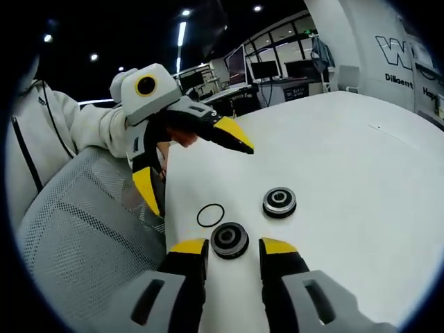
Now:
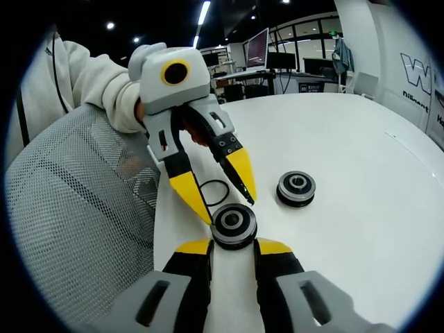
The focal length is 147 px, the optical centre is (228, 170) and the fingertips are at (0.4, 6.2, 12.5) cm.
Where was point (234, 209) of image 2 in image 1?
[228, 227]
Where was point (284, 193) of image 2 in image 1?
[268, 208]
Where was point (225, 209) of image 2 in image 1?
[221, 228]
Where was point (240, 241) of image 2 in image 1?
[235, 252]
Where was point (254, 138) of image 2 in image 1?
[243, 158]
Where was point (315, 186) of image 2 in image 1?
[295, 197]
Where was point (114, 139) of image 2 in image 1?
[115, 171]
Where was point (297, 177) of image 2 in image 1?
[278, 193]
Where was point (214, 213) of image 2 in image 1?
[213, 232]
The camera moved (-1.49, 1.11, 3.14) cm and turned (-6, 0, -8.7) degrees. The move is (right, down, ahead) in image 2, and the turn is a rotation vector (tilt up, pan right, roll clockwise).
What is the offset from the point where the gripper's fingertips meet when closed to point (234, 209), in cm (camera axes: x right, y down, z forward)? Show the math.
Match in image 1: (228, 227)
Lens distortion: too large to triangulate
Depth ≈ 13.2 cm
Right of the camera = (x − centre x) × depth / focal length = (234 − 228) × 13.2 / 147 = 0.5 cm
Down from the camera = (y − centre y) × depth / focal length = (209 − 170) × 13.2 / 147 = 3.5 cm
Offset = (right, down, depth) − fingertips = (0.5, 3.5, 13.2) − (0.4, 6.2, 12.5) = (0.1, -2.7, 0.7) cm
Between the fingers? no
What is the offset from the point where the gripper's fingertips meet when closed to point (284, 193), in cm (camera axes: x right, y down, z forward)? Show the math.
Match in image 1: (268, 208)
Lens distortion: small
Corrected for the turn = (268, 208) rotated by (6, 0, 8.7) degrees = (262, 197)
Disparity in x = 262 − 284 = -22 px
Pixels from centre = 262 − 228 = 34 px
Depth = (focal length × move right − pixels from centre × move ahead) / disparity = (147 × (-1.49) − 34 × 3.14) / (-22) = (-219.03 − 106.76) / (-22) = -325.79 / (-22) = 14.8 cm
Right of the camera ≈ 6.0 cm
Down from the camera ≈ 2.4 cm
Offset = (right, down, depth) − fingertips = (6.0, 2.4, 14.8) − (0.4, 6.2, 12.5) = (5.6, -3.8, 2.3) cm
Between the fingers? no
